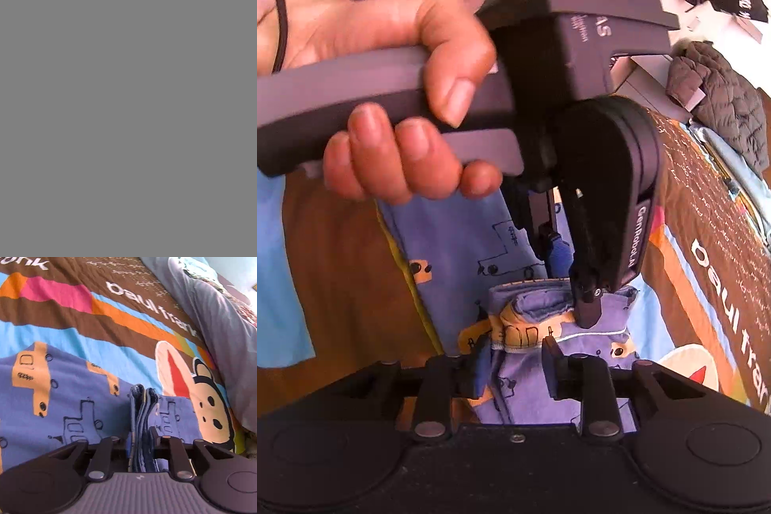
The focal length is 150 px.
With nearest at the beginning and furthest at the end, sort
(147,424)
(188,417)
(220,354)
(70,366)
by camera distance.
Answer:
(147,424), (70,366), (188,417), (220,354)

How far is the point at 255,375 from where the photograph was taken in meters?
0.333

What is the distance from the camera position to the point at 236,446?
348 millimetres

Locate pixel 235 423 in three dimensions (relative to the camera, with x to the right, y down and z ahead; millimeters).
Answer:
(361, 125, 405)

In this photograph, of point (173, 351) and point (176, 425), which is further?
point (173, 351)

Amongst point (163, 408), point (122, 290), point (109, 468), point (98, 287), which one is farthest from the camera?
point (122, 290)

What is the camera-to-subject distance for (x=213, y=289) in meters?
0.510

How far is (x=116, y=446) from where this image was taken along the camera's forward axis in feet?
0.293

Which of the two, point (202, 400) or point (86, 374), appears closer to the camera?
point (86, 374)

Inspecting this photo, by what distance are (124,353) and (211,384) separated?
31.3cm

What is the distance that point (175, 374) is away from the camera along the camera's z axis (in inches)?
12.22

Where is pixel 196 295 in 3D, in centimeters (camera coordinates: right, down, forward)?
(29.5, -41.5, 54.2)

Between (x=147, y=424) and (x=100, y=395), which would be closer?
(x=147, y=424)

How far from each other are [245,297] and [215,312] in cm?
83.8

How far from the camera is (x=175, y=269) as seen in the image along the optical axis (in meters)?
0.621

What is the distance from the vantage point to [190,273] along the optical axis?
0.781 m

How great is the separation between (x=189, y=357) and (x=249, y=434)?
1.272 feet

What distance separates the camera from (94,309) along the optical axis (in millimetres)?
255

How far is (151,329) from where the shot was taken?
343 millimetres

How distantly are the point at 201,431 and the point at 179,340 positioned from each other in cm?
26.5

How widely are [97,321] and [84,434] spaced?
194mm

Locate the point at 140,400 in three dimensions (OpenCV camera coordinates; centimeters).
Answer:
(1.2, 1.6, 15.7)

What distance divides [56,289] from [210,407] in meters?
0.445
